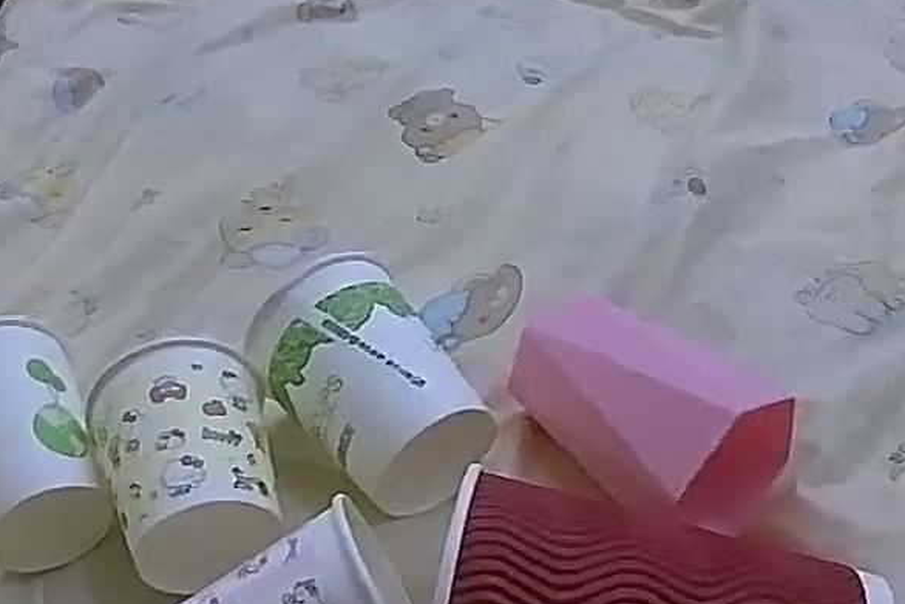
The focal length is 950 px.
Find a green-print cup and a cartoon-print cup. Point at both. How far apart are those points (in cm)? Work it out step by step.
Green-print cup: pixel (377, 383), depth ≈ 33.2 cm
Cartoon-print cup: pixel (184, 461), depth ≈ 31.4 cm
Gap in the image plane ≈ 7.0 cm
Depth gap = 33.2 - 31.4 = 1.8 cm
Total distance = √(gap in the image plane² + depth gap²) = √(7.0² + 1.8²) = 7.2 cm
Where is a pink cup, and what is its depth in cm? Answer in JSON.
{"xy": [647, 422], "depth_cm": 30.8}
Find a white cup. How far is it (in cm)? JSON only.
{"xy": [14, 445], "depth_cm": 33.4}
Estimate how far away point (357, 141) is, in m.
0.551
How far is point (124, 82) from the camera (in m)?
0.643
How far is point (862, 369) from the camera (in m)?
0.351
